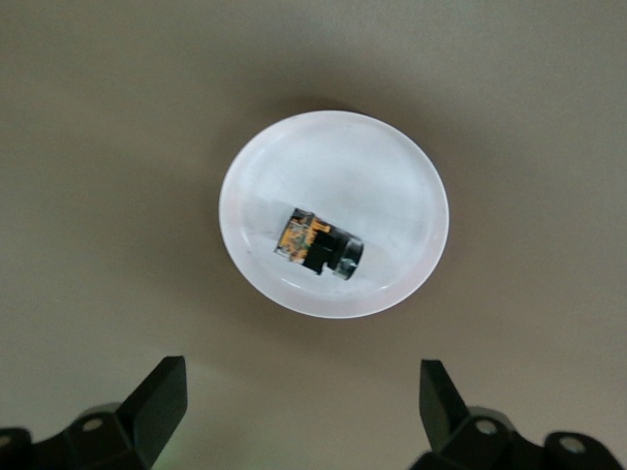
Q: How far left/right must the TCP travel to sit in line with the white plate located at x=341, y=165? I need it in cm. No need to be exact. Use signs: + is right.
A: 2
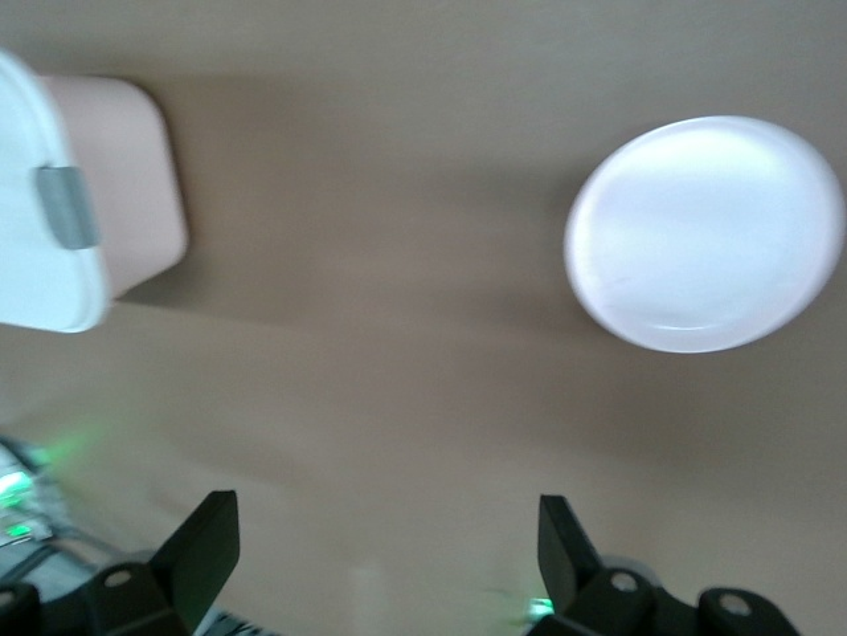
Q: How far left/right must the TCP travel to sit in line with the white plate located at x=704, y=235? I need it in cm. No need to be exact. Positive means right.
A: 23
